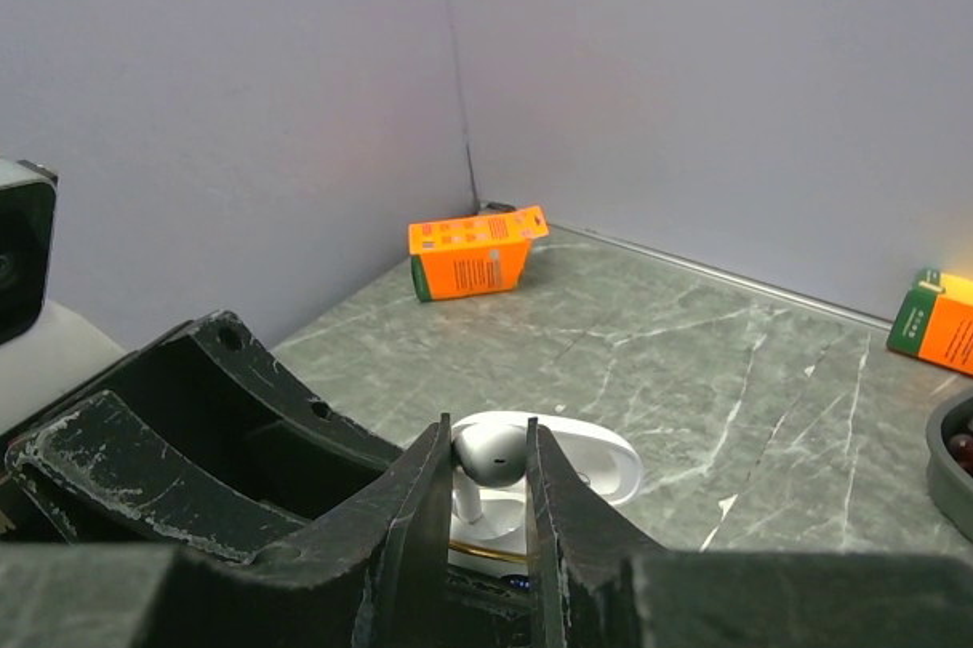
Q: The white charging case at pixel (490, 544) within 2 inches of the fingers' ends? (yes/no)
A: Yes
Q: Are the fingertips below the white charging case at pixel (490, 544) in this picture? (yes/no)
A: No
